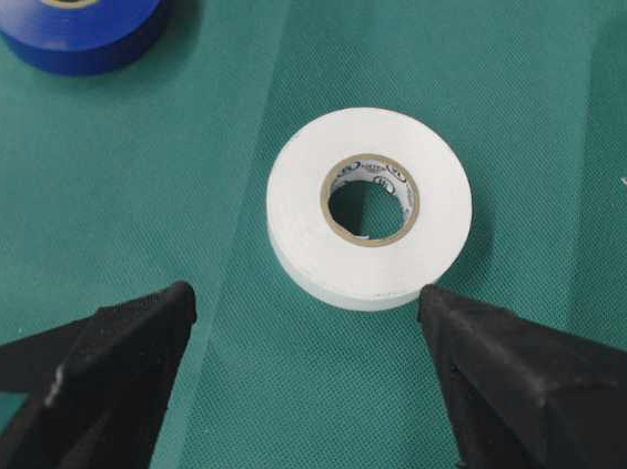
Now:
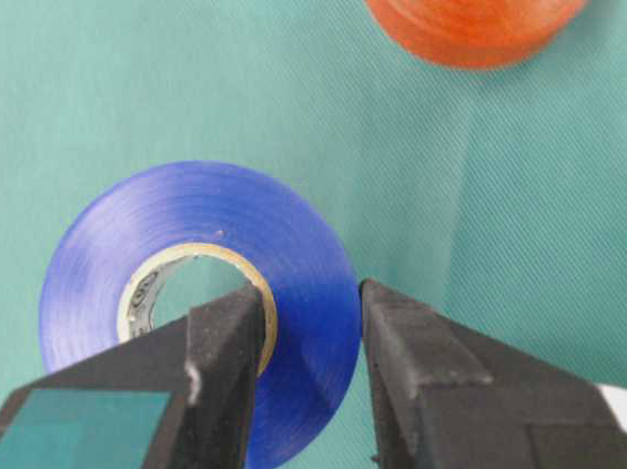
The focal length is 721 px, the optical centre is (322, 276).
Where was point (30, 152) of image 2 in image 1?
out of view
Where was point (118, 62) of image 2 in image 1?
out of view
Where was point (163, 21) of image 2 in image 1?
out of view
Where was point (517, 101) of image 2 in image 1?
out of view
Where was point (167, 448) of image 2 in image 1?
on the gripper
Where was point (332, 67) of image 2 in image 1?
out of view
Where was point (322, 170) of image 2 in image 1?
out of view
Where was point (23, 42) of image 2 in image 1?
out of view
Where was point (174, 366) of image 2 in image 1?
on the gripper
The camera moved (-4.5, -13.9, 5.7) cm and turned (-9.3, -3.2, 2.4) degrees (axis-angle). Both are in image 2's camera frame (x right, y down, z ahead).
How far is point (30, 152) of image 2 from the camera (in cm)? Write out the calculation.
Match in image 1: out of view, so can't triangulate
Estimated depth ≈ 22.8 cm
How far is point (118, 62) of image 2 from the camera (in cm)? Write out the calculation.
Match in image 1: out of view, so can't triangulate
Estimated depth ≈ 23.1 cm
